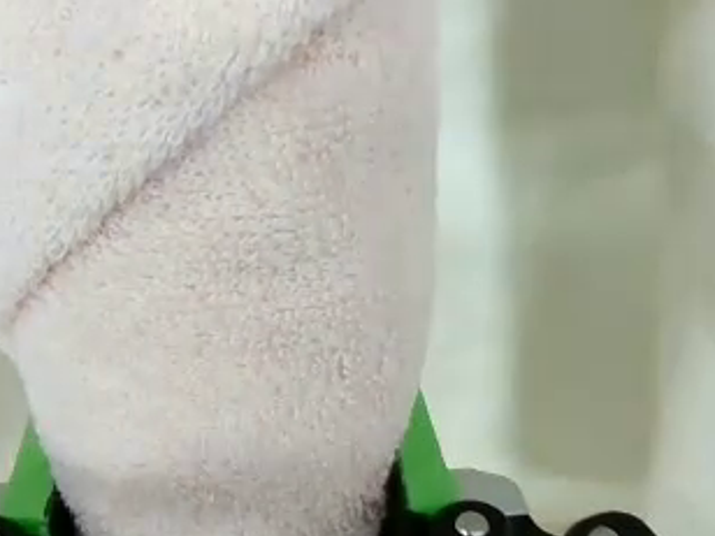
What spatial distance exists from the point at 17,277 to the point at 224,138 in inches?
1.22

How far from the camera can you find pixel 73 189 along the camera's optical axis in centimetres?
9.0

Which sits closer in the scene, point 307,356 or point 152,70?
point 152,70

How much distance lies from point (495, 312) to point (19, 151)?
7.97 inches

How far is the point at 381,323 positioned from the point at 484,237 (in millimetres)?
158

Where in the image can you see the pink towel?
(175, 182)

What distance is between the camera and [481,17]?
0.769 ft

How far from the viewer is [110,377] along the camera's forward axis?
0.332 feet

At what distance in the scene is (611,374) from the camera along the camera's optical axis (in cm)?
27.3

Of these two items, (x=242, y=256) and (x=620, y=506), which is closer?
(x=242, y=256)

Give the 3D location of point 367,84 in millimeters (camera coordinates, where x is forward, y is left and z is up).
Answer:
(95, -1, 21)

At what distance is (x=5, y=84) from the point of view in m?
0.086

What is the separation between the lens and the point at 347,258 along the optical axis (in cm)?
10.2

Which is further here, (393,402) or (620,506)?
(620,506)

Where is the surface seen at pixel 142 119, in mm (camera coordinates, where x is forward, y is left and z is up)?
(87, 23, 16)

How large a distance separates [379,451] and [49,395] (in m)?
0.046

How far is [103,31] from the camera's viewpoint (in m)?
0.083

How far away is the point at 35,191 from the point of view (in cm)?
9.0
